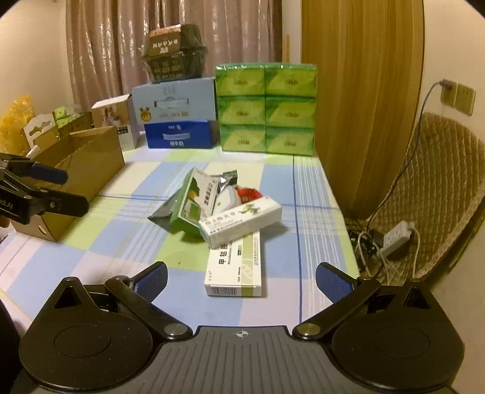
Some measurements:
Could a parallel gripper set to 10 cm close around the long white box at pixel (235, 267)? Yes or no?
Yes.
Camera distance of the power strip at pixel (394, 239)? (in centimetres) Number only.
63.6
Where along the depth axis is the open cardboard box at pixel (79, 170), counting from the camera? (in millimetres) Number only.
418
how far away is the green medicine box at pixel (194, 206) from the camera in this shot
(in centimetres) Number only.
36.3
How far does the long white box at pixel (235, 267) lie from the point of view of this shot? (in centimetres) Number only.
29.4
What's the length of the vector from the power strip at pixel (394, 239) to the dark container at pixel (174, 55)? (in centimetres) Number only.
89.1
